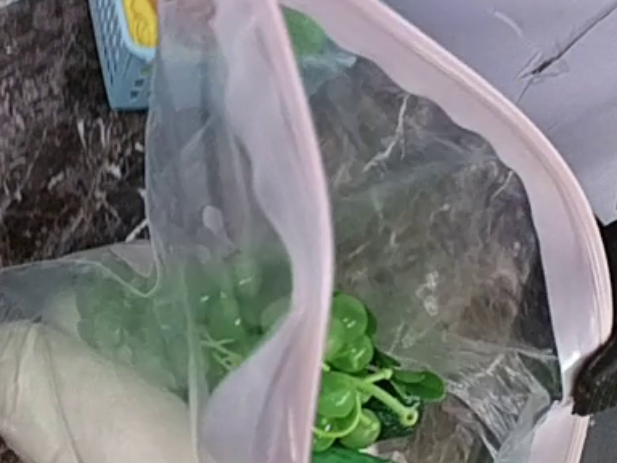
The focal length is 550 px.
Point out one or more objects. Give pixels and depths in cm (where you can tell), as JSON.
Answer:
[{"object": "long white vegetable", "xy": [85, 420]}, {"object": "blue slatted basket", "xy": [105, 4], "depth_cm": 39.8}]

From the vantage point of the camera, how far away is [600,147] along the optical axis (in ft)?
2.216

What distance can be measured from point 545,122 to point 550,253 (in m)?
0.654

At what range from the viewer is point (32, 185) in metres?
0.357

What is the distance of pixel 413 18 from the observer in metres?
0.689

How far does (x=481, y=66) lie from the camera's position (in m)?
0.692

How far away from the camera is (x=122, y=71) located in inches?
14.88

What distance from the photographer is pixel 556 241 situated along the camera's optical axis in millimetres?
115

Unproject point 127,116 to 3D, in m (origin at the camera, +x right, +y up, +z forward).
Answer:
(-0.146, 0.092, 0.422)

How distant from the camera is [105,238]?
369 millimetres

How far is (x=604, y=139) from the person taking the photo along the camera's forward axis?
2.181 feet

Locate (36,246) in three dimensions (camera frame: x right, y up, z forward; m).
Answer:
(-0.183, -0.011, 0.341)

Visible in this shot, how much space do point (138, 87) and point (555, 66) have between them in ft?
1.703

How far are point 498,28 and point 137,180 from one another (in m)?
0.496
